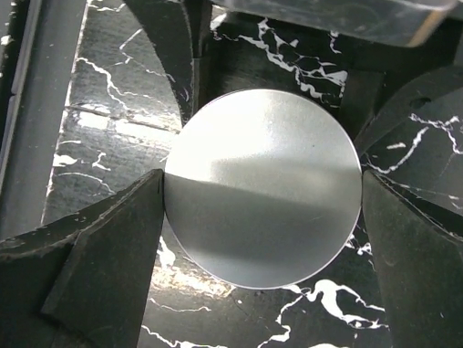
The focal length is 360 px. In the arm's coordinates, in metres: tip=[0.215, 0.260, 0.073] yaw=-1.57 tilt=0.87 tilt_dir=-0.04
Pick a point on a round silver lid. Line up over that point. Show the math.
Round silver lid: pixel (262, 172)
Where the gripper would land: (263, 179)
Error right in the picture ≈ 0.000 m
Error up in the picture ≈ 0.004 m
Picture right, in the arm's axes = (cos(yaw), sin(yaw)) = (cos(-1.57), sin(-1.57)) = (0.001, -1.000)
Picture up, in the arm's axes = (-sin(yaw), cos(yaw)) = (1.000, 0.001)
Move = error right × picture right + error up × picture up = 0.000 × (0.001, -1.000) + 0.004 × (1.000, 0.001) = (0.004, 0.000) m
Goal = tip + move = (0.215, 0.260) + (0.004, 0.000) = (0.219, 0.260) m
Length of the move = √(0.004² + 0.000²) = 0.004 m
Lined up already (within 0.02 m)? 0.004 < 0.02, so yes
